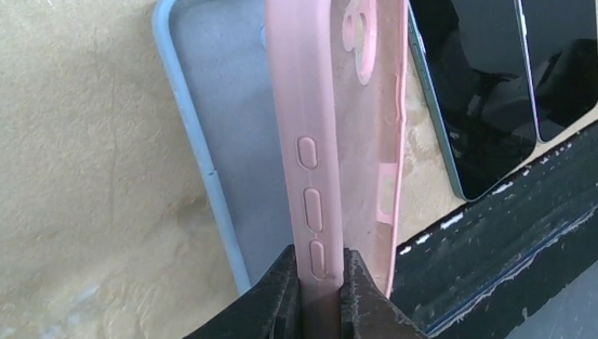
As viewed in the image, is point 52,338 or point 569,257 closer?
point 52,338

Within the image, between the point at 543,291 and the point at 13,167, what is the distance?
331mm

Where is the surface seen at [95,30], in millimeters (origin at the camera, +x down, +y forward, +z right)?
(-48, 171, -70)

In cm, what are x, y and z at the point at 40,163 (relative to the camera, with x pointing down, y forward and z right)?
(-0.2, 17.3, -9.0)

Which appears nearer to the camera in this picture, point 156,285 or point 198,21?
point 198,21

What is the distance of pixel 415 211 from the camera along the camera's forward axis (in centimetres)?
25.8

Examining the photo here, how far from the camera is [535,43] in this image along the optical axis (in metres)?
0.262

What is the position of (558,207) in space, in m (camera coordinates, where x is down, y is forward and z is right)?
(0.027, 0.316, 0.188)

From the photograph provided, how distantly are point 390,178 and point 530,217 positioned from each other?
183 millimetres

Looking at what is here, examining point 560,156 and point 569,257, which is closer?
point 560,156

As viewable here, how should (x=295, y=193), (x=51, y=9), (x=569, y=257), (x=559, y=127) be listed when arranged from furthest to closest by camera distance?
(x=569, y=257)
(x=559, y=127)
(x=51, y=9)
(x=295, y=193)

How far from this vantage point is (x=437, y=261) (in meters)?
0.271

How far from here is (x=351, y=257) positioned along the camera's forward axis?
0.414 ft

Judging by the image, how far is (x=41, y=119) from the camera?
6.69 inches

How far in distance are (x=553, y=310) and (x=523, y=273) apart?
0.061 metres

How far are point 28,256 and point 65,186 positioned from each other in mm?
28

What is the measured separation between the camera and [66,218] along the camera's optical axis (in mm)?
180

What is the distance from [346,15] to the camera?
119 mm

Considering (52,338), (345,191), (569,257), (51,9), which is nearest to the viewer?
(345,191)

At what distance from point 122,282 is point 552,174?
0.898 ft

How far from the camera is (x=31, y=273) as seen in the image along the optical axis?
0.587 ft

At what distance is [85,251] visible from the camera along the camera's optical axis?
0.609 feet

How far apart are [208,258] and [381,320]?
135 mm
